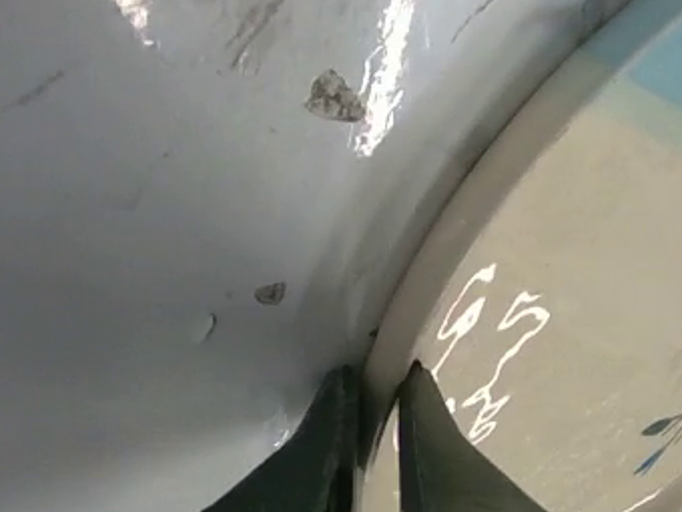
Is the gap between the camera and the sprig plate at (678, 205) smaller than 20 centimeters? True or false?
true
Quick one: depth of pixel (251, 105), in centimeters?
10.6
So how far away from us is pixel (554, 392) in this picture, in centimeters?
18.3
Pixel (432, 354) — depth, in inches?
5.8
